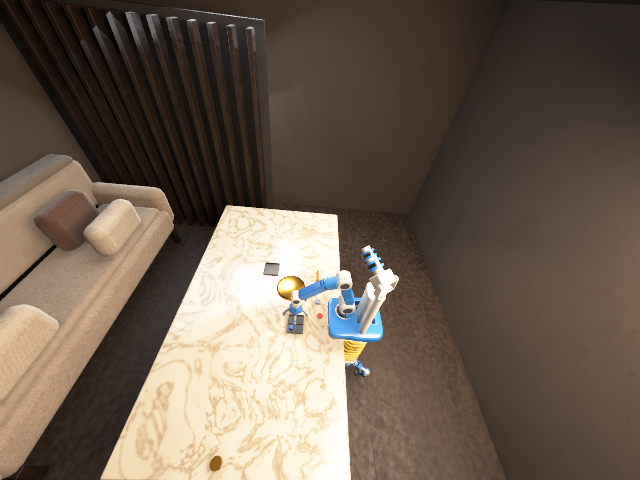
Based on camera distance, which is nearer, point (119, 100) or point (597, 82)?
point (597, 82)

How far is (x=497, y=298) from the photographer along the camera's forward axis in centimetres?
225.5

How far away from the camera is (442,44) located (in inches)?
104.76

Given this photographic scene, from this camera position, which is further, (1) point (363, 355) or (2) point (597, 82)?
(1) point (363, 355)

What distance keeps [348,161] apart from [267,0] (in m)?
1.996

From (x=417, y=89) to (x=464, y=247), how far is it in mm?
2013

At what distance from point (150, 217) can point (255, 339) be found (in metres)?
2.033

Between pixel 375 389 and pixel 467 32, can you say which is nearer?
pixel 375 389

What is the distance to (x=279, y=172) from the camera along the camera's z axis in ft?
12.582

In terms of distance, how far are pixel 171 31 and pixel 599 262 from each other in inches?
140.23

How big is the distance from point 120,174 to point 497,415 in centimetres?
479.5

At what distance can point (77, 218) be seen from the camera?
2352mm

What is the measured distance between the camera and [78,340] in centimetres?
193.4

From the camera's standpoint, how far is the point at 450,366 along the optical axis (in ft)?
8.557

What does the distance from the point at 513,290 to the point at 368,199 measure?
99.53 inches

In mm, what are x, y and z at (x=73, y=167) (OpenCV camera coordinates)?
(-2619, -770, 2556)

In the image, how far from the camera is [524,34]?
2.192 metres

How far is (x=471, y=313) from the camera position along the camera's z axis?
8.468 ft

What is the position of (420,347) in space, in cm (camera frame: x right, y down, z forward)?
(113.6, 121.5, 272.0)

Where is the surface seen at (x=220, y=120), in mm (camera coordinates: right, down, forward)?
(-1095, -1315, 2647)

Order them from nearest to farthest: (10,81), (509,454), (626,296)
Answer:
(626,296)
(509,454)
(10,81)

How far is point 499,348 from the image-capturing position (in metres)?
2.188

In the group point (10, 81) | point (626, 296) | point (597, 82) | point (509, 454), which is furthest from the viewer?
point (10, 81)
